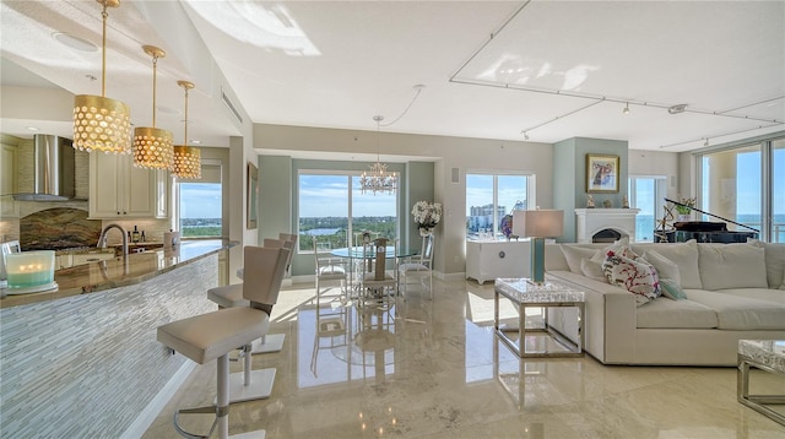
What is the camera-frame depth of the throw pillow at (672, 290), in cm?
277.1
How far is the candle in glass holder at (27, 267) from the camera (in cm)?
109.4
